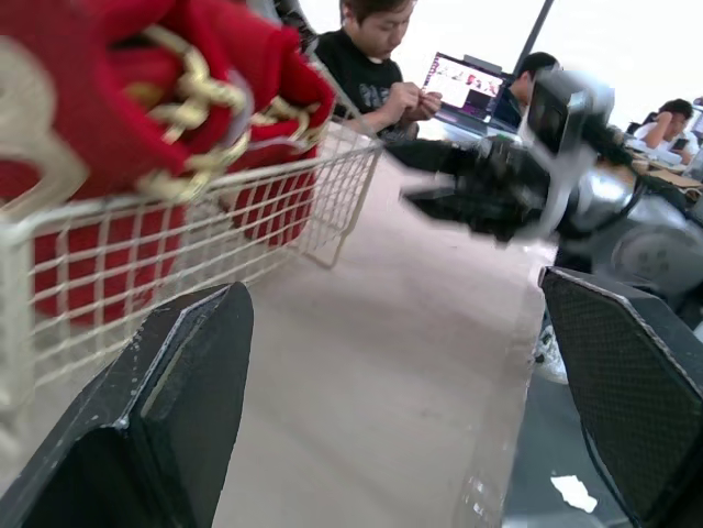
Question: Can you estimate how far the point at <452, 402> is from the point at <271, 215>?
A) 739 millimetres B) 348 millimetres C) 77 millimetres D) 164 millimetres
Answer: D) 164 millimetres

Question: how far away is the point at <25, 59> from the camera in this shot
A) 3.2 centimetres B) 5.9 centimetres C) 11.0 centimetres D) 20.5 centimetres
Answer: C) 11.0 centimetres

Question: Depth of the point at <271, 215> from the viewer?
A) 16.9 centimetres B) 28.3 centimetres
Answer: B) 28.3 centimetres

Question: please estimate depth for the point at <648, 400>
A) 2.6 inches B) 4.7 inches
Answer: A) 2.6 inches

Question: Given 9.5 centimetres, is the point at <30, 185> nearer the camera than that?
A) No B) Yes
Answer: A) No

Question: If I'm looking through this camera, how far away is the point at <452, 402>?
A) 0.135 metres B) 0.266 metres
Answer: B) 0.266 metres

